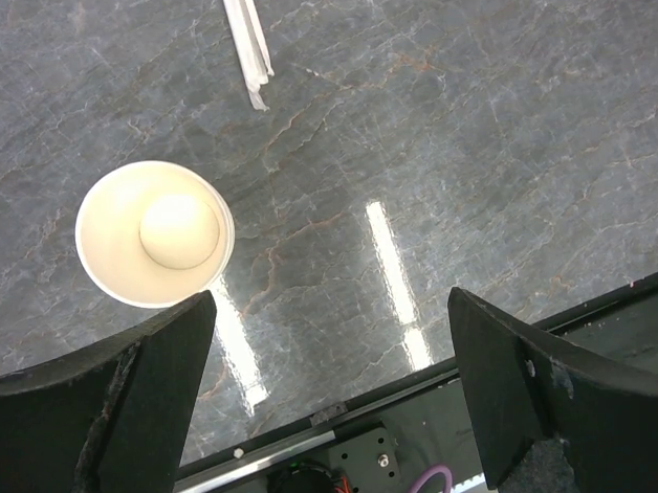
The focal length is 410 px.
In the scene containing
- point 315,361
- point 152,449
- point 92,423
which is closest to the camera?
point 92,423

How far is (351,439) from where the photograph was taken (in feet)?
1.359

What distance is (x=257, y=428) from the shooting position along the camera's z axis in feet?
1.321

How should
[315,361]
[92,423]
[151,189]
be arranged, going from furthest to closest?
[315,361], [151,189], [92,423]

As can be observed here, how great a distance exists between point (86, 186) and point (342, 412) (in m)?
0.318

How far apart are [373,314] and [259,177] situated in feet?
0.577

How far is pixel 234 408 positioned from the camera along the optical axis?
0.397 meters

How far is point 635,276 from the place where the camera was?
18.71 inches

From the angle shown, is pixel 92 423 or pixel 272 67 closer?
pixel 92 423

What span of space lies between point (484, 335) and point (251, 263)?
299mm

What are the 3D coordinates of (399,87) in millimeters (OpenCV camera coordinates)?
(70, -157, 403)

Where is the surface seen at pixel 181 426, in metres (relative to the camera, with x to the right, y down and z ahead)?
(-0.042, 0.051, 0.117)

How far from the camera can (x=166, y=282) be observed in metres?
0.294

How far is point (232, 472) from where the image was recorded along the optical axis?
0.401 metres

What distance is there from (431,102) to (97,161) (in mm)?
316

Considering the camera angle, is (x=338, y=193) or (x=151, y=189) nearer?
(x=151, y=189)

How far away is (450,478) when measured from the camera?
44.1 centimetres

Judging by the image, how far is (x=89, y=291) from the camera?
36.4 centimetres

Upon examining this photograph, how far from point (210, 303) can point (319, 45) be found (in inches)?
12.59

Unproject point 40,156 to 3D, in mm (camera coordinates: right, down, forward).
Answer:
(-244, -76, 348)

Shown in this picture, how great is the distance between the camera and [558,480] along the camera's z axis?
77mm

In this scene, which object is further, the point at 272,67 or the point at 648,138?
the point at 648,138

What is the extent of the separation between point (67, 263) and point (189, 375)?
0.302 metres
